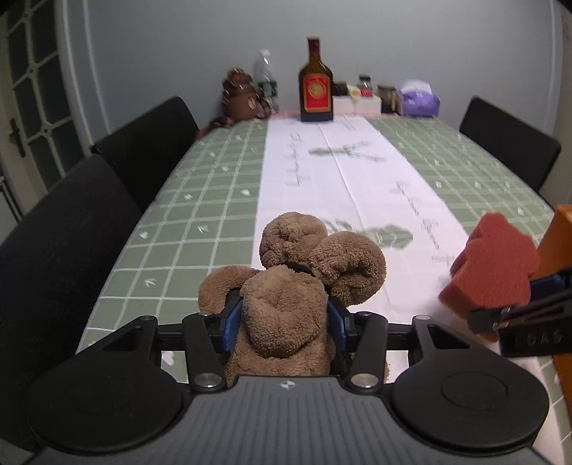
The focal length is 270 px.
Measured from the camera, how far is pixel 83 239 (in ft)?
0.929

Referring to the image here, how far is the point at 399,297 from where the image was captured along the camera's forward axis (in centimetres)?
25.1

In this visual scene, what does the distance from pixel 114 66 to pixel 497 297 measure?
114.7 cm

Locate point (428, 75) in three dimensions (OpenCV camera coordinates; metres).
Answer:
(0.510, -0.591, 0.734)

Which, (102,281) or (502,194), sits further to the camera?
(502,194)

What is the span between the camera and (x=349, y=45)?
2.250ft

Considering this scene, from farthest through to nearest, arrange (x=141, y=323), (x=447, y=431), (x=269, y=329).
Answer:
(x=269, y=329) > (x=141, y=323) > (x=447, y=431)

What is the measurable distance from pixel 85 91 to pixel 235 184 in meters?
0.879

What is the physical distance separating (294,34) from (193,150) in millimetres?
503

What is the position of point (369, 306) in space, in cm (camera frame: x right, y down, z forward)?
(8.0, 6.6, 24.7)

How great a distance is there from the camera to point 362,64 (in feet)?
2.387

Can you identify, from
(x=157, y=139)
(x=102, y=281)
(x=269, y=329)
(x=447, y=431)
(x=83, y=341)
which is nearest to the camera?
(x=447, y=431)

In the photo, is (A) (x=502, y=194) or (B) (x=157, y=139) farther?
(B) (x=157, y=139)

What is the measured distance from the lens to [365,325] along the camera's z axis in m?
0.097

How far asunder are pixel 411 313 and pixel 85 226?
0.414 meters

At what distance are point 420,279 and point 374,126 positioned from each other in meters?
0.546

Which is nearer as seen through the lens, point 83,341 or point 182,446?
point 182,446

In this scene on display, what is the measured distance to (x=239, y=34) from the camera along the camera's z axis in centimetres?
65.5

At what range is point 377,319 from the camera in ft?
0.323

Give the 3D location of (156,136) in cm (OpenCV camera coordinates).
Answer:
(-29.4, -22.9, 51.7)

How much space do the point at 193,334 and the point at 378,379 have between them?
0.062m

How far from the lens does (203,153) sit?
0.579 meters

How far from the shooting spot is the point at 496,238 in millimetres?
180
